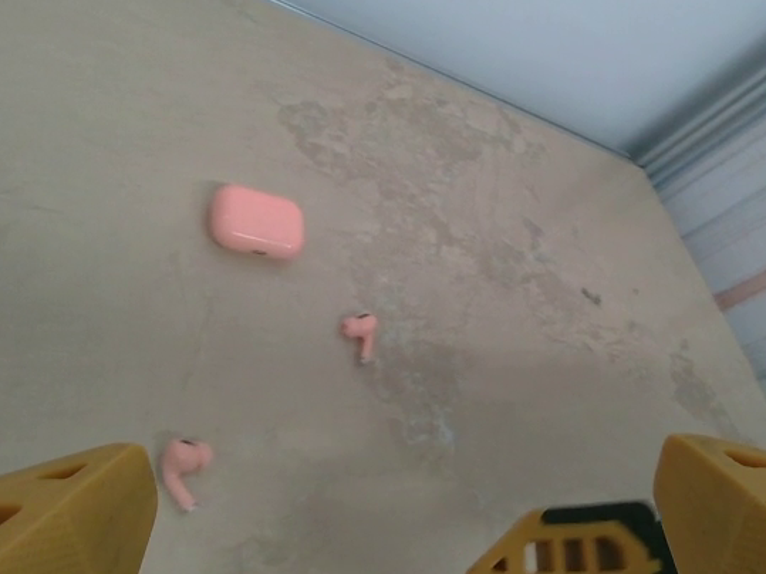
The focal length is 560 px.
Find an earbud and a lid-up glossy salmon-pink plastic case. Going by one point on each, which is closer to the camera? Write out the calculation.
Earbud: pixel (184, 456), depth ≈ 25.3 cm
Lid-up glossy salmon-pink plastic case: pixel (256, 222), depth ≈ 34.0 cm
Comparison: 25.3 < 34.0
Answer: earbud
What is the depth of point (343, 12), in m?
0.650
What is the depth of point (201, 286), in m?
0.318
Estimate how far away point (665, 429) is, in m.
0.527
